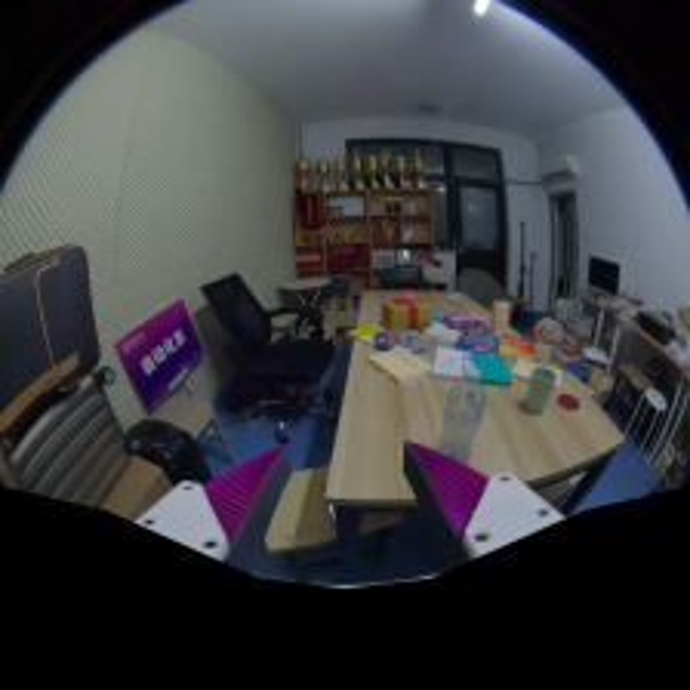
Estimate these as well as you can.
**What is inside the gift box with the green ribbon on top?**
The ribbon is red, and the contents aren't visible.

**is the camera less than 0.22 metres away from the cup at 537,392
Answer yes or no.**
no

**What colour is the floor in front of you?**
Blue.

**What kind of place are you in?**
You could call it an office or meeting room, with a long table, chairs and shelves of trophies.

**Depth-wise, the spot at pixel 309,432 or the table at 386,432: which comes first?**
the table at 386,432

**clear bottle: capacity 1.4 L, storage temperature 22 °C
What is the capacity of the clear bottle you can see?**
1.4 L

